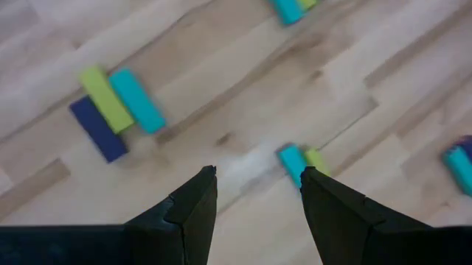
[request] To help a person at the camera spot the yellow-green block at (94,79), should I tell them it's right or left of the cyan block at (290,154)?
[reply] left
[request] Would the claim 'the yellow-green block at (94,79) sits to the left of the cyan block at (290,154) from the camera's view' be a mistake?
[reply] no
